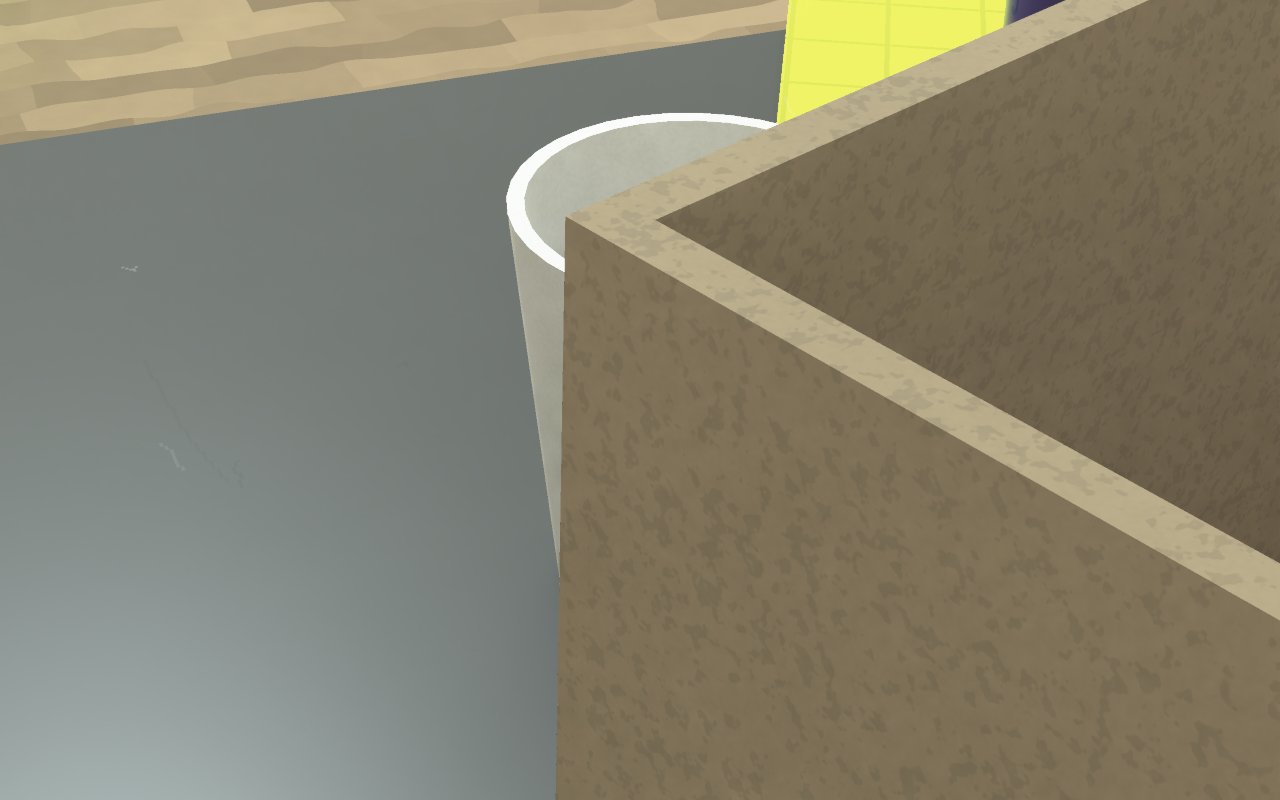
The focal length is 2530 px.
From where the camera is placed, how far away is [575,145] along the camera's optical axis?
1.462 ft

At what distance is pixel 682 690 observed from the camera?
255 millimetres

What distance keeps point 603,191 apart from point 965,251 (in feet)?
0.589

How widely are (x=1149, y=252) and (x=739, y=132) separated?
6.04 inches

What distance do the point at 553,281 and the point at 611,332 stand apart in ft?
0.563

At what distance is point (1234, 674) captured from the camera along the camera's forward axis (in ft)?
0.649

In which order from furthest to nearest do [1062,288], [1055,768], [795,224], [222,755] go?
[222,755]
[1062,288]
[795,224]
[1055,768]

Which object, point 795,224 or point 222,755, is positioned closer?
point 795,224

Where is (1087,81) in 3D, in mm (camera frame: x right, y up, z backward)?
(50, 36, -283)

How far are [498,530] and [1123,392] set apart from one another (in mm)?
187

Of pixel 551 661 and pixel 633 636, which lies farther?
pixel 551 661

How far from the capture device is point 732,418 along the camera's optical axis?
0.763 feet

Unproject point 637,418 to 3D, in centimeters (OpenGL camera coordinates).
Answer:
(0.0, -0.2, -24.4)

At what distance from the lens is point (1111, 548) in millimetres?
203

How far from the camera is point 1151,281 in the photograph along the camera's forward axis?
12.34 inches

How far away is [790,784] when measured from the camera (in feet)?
0.811

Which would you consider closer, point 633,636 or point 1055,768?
point 1055,768

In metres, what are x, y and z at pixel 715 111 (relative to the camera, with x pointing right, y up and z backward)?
(0.019, 0.072, -0.631)

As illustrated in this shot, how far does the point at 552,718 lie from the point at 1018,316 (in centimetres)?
16.9

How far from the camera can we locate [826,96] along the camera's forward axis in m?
0.637

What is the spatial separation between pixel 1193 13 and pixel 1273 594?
0.116 metres

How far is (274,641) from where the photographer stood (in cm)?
45.4

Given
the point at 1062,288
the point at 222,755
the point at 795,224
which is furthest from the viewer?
the point at 222,755
